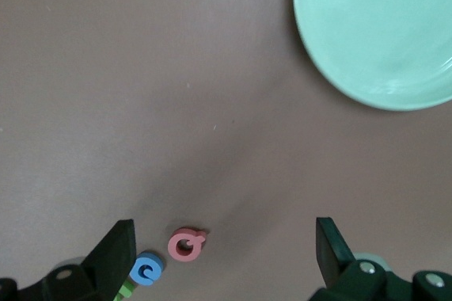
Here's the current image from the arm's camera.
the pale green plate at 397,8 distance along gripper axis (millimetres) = 117
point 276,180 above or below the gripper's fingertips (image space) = above
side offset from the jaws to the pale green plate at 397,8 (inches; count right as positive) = 6
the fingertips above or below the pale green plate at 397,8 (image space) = below
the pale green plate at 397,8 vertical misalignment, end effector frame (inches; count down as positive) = -5
